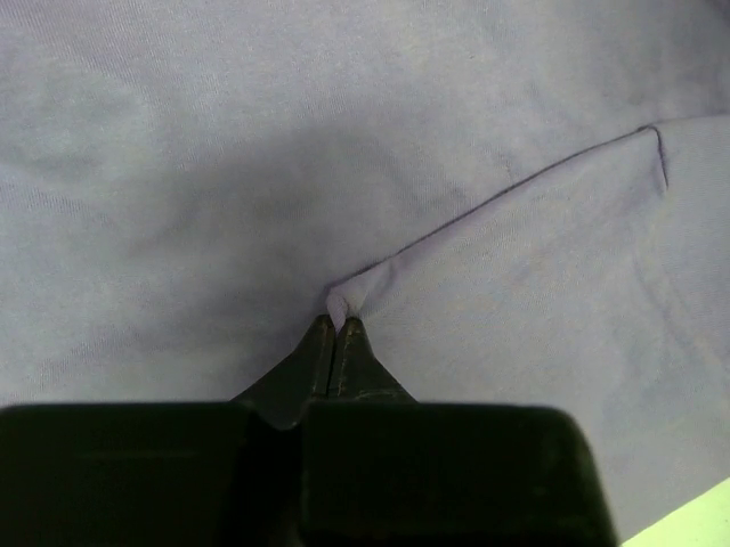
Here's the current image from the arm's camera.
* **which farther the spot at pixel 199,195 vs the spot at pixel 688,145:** spot at pixel 688,145
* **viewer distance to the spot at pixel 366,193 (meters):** 0.143
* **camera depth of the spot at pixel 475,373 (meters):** 0.169
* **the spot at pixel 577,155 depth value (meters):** 0.156
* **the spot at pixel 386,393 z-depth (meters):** 0.084
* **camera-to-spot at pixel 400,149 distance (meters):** 0.141
